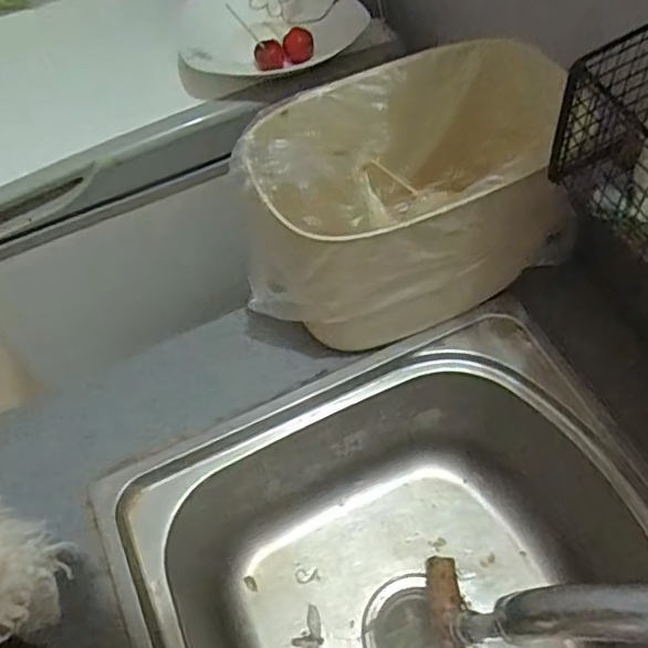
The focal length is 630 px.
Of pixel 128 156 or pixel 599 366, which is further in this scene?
pixel 128 156

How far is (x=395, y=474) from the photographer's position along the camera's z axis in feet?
2.306

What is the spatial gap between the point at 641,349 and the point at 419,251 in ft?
0.787

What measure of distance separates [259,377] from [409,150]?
0.796 ft

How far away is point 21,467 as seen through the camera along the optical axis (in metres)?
0.548

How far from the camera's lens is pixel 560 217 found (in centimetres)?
52.5

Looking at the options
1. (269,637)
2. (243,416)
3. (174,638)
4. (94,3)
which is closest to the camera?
(174,638)

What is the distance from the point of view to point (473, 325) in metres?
0.597

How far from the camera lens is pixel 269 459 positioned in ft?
1.911

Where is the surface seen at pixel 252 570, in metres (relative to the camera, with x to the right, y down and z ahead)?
(-0.076, 0.261, 0.669)

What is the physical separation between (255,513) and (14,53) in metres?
0.742

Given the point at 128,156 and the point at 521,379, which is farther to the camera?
the point at 128,156

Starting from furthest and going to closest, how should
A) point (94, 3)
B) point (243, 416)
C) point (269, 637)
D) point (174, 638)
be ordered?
point (94, 3), point (269, 637), point (243, 416), point (174, 638)

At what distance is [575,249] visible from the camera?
546 mm

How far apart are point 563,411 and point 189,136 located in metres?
0.472

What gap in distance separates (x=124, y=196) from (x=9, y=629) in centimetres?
50.1

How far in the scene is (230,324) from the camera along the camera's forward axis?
623 mm

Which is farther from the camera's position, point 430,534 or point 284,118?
point 430,534

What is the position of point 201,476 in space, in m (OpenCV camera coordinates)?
(-0.107, 0.133, 0.551)

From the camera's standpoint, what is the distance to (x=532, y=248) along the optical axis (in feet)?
1.773

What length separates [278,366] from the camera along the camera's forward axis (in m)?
0.590

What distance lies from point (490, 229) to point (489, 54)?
0.160m

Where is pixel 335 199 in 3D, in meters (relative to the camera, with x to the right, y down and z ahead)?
(0.009, -0.098, 0.496)
